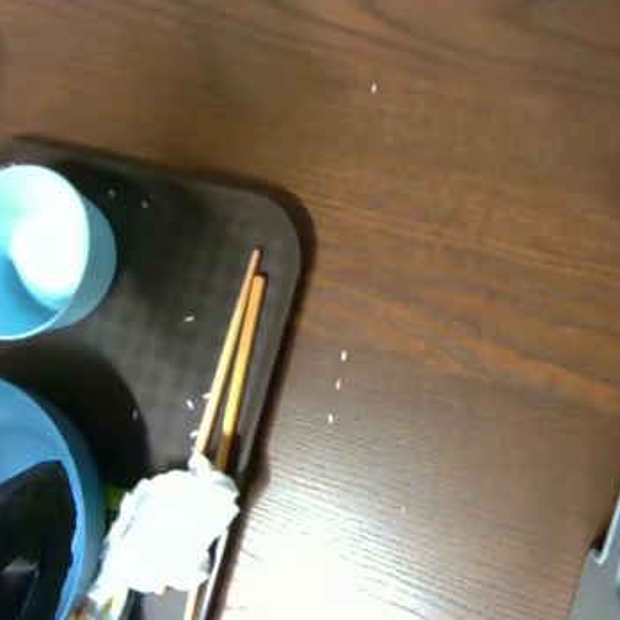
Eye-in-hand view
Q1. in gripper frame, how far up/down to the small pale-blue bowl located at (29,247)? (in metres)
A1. down 0.076

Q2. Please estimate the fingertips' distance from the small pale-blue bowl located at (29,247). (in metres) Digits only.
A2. 0.439

